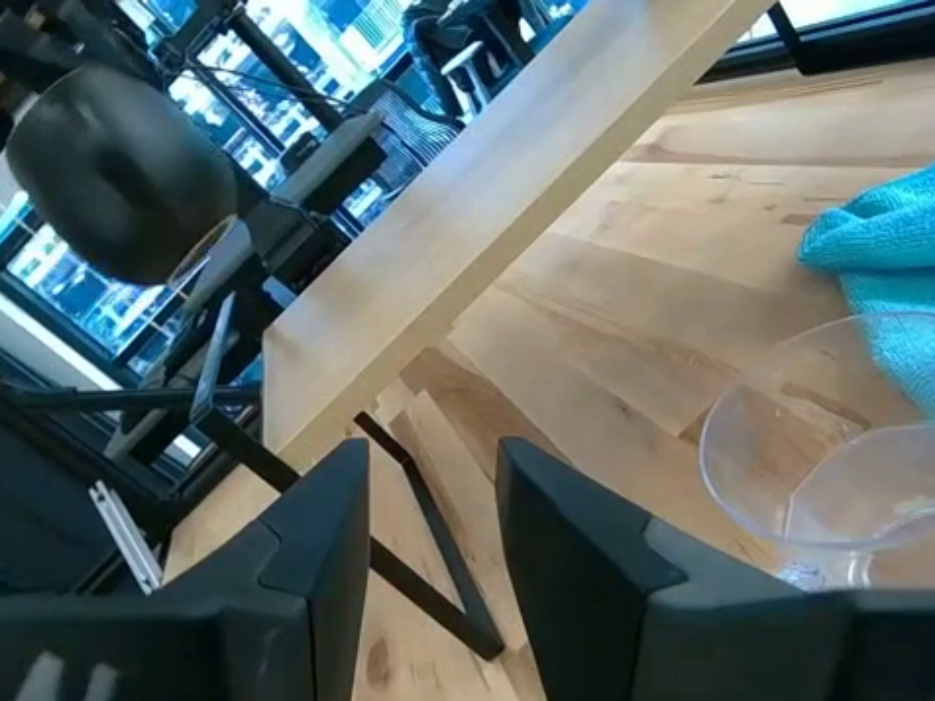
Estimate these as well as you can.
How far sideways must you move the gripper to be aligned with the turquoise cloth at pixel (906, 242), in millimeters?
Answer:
204 right
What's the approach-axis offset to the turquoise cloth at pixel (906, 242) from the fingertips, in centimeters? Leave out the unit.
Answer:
16.1
